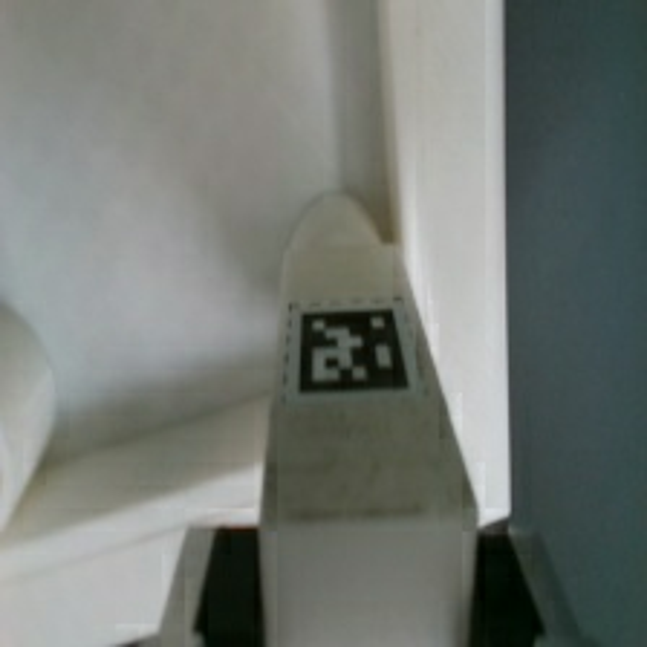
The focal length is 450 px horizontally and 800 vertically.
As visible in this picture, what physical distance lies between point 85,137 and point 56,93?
0.034 feet

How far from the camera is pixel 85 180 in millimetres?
143

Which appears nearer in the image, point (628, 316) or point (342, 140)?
point (342, 140)

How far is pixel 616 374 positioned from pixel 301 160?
12.3 centimetres

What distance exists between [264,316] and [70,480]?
0.07m

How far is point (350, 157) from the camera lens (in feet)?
0.47

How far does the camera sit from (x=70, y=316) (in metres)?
0.15

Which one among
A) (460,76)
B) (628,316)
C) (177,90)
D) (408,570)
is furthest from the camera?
(628,316)

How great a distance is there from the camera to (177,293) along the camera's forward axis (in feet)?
0.50

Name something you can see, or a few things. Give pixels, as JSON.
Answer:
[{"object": "tagged table leg", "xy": [362, 434]}]

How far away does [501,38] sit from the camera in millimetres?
113

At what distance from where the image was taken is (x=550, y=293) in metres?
0.16

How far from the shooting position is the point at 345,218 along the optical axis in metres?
0.14

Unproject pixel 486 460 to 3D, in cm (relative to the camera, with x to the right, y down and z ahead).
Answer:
(4.8, 2.4, 14.0)

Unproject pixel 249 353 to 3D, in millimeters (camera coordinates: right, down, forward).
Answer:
(-27, 7, 157)

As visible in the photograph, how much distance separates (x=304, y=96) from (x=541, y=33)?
74mm

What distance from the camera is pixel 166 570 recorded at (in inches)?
5.62

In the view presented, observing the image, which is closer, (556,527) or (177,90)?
(177,90)
